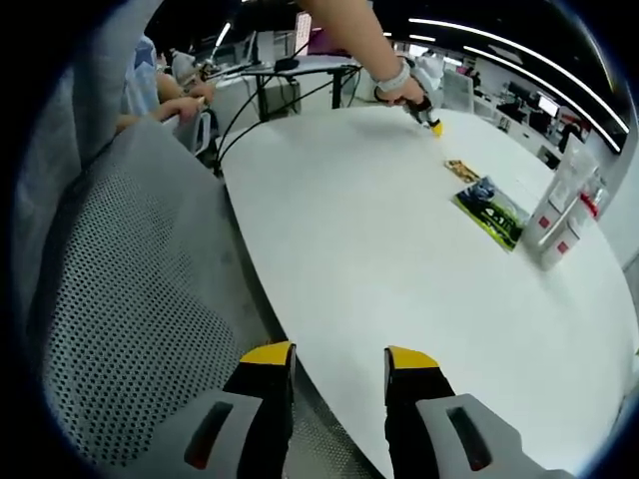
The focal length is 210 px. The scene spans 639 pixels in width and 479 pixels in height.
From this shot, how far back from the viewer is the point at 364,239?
0.706 ft

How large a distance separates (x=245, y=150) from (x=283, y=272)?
0.281m

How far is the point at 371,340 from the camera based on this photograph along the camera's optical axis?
15.4 cm

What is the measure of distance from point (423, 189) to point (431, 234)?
8.7cm

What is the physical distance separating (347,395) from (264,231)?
0.178m

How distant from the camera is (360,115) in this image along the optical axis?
463 mm

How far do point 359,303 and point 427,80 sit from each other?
17.48 inches

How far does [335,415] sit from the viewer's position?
4.63 inches

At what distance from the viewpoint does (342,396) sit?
127mm

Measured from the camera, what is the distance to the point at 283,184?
0.269m

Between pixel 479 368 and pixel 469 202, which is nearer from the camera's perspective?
pixel 479 368

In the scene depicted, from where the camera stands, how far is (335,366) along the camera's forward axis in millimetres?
141

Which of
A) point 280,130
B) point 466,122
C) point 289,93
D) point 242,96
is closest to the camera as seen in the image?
point 280,130

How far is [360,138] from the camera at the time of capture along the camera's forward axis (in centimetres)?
36.8

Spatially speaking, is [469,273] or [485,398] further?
[469,273]

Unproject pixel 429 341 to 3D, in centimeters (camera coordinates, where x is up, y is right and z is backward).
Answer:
(-7.7, 8.1, -15.2)

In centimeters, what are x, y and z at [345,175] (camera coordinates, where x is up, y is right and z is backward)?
(10.6, 1.8, -28.4)
